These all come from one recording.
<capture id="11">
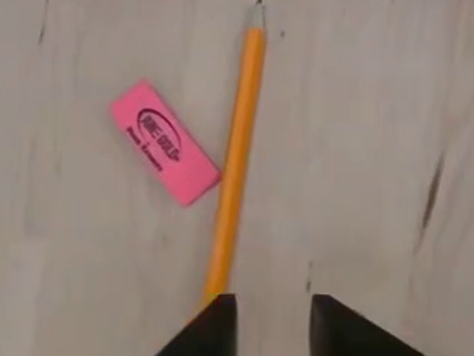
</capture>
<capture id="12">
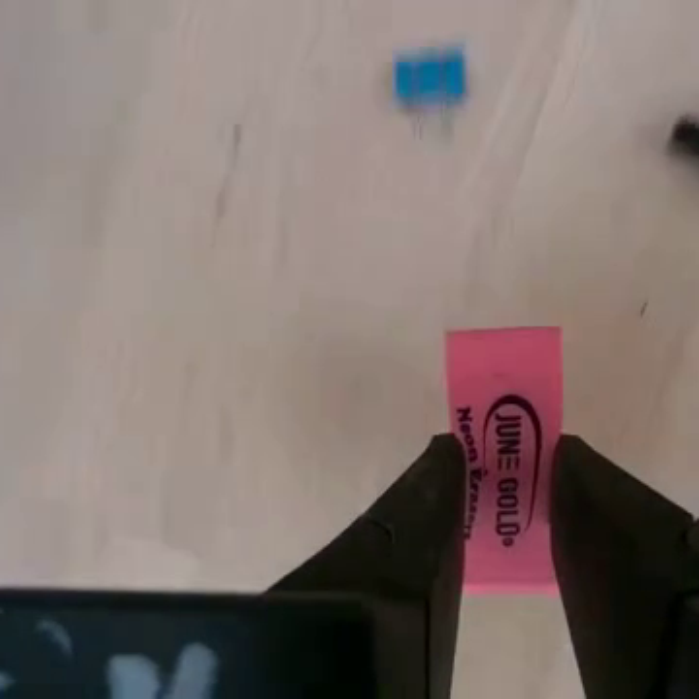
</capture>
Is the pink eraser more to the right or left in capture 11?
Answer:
left
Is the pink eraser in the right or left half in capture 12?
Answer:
right
